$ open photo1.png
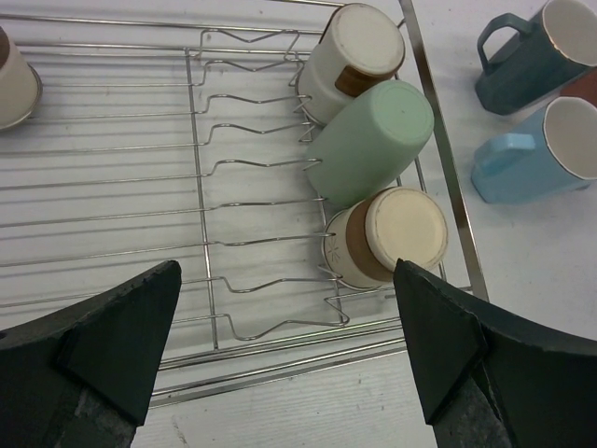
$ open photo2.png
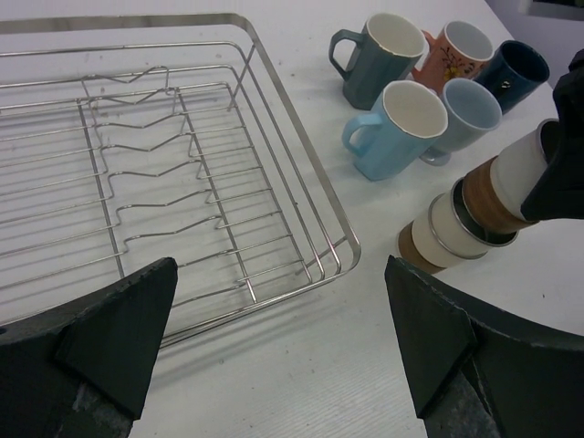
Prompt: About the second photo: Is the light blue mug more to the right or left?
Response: right

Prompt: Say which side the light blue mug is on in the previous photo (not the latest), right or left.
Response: right

